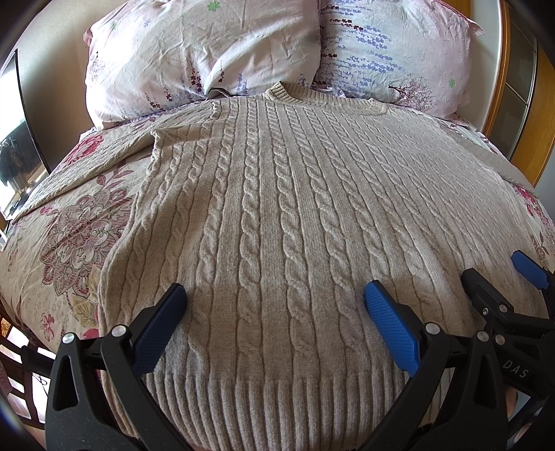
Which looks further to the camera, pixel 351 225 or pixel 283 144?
pixel 283 144

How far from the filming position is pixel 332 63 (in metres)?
0.341

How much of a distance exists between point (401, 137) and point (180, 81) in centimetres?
40.1

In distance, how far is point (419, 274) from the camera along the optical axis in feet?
0.375

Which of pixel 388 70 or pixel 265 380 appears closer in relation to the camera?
pixel 265 380

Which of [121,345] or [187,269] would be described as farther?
[187,269]

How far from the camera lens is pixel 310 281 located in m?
0.117

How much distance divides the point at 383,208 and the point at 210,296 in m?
0.141

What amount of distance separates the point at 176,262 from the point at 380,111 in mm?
426

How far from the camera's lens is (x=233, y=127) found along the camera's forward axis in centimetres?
25.2

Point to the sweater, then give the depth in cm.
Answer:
(277,222), 14.6 cm

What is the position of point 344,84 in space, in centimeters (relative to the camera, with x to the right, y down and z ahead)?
(14.4, -30.2, 36.3)

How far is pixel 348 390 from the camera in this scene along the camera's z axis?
75 millimetres

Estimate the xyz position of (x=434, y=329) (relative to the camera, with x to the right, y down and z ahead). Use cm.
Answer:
(6.2, 4.0, 5.9)

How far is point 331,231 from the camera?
0.140 m

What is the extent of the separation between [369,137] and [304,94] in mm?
192

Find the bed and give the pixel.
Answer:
(69,236)

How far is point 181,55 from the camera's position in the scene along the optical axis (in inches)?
10.63

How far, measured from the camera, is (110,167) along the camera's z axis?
0.225m
